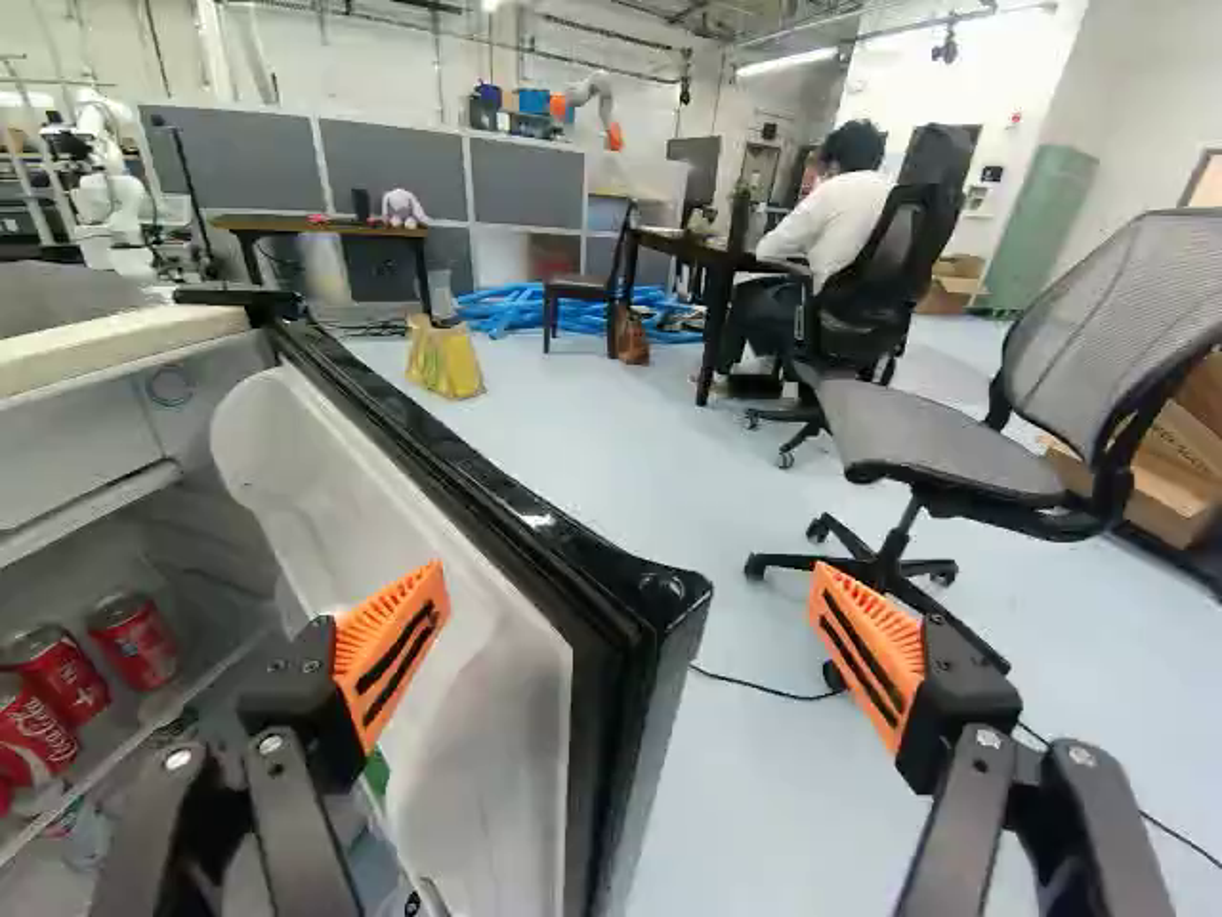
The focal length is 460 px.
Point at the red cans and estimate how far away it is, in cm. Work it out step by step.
Location: (136, 642)
Opposite edges: (109, 599), (164, 682)
Span in pixels = √((164 - 109)² + (682 - 599)²) = 100 px
Real span ≈ 10.7 cm
Distance from the camera = focal length · real span / span in pixels = 460 · 10.7 / 100 = 49.2 cm
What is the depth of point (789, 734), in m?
0.951
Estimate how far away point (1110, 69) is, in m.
4.211
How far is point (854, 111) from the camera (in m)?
6.093
